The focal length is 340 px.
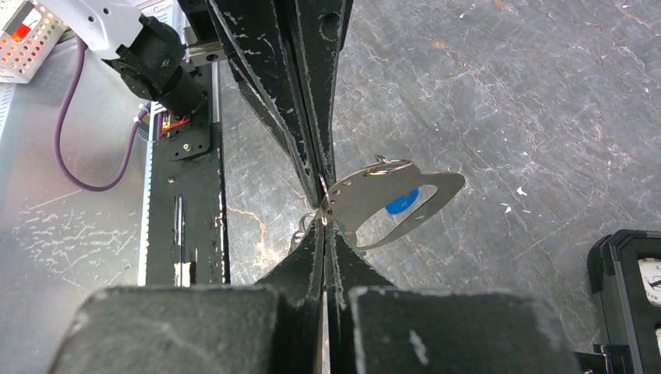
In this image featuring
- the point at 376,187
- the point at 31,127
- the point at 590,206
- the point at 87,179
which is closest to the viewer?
the point at 376,187

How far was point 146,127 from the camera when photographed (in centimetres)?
55.1

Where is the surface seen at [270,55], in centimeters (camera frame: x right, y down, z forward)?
(-2.1, -4.7, 11.9)

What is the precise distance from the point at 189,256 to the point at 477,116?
0.404 m

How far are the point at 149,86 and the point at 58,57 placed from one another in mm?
453

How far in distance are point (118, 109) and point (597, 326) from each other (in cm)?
72.5

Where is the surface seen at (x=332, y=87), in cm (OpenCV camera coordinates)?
(0.1, -4.0, 13.4)

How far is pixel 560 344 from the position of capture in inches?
1.22

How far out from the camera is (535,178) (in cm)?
36.2

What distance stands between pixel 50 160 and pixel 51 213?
0.358 feet

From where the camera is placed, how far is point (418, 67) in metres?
0.455

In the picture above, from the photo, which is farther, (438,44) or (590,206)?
(438,44)

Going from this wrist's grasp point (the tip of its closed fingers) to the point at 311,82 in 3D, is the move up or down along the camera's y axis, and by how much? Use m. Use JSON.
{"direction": "up", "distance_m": 0.057}

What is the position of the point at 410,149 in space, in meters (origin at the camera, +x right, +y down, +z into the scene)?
(0.100, -0.047, 0.413)

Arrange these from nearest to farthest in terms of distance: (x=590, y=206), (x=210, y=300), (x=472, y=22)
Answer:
1. (x=210, y=300)
2. (x=590, y=206)
3. (x=472, y=22)

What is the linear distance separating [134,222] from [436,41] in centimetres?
49.7

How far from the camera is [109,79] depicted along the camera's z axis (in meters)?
0.623

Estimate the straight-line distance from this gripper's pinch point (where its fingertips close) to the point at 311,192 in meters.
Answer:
0.017

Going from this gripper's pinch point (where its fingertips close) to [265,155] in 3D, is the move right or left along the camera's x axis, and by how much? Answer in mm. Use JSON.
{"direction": "left", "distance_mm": 86}

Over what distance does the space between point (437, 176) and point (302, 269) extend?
0.102 metres

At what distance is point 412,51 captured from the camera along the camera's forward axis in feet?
1.534

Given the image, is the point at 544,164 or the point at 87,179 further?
the point at 87,179

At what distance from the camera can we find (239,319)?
3.2cm

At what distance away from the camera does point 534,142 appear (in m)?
0.377

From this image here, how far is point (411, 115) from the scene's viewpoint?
1.411 feet

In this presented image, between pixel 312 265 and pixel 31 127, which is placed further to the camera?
pixel 31 127

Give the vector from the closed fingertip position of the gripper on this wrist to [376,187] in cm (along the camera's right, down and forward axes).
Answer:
(2.4, -1.7, 0.8)
